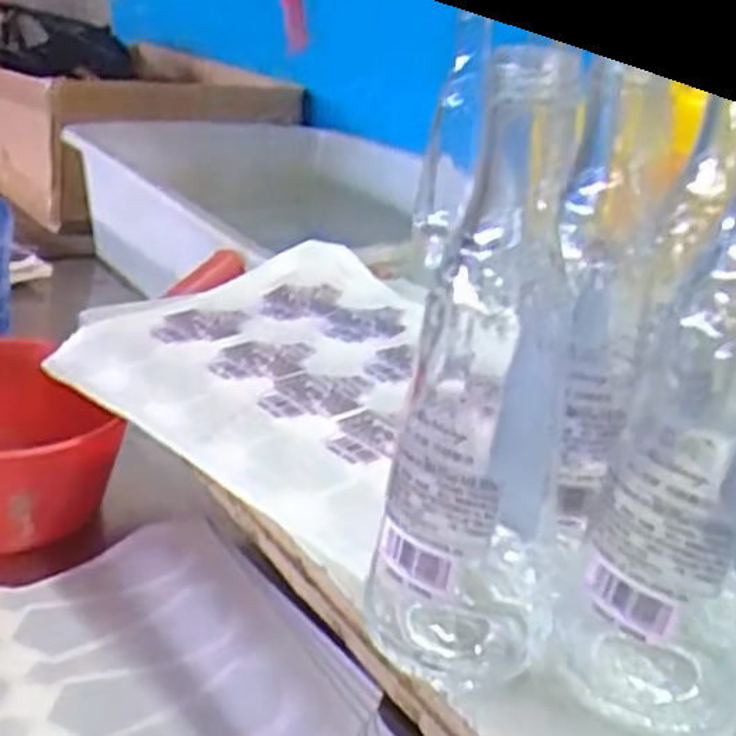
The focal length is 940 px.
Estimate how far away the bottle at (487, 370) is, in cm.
32.3
